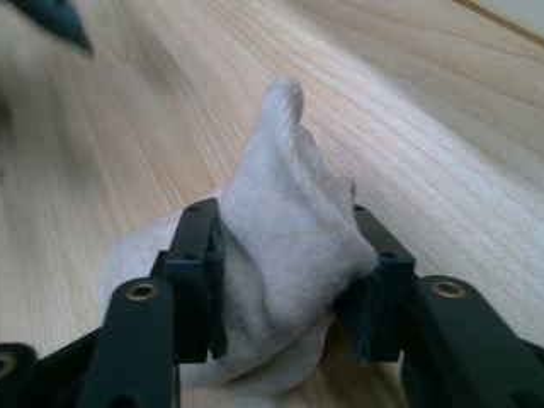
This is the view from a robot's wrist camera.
depth of the sock near <289, 211>: 8.1 centimeters
depth of point <252, 218>: 8.4 centimeters
depth of point <284, 215>: 8.1 centimeters
depth of point <390, 213>: 11.7 centimeters
depth of point <215, 228>: 8.7 centimeters
depth of point <470, 257>: 10.5 centimeters
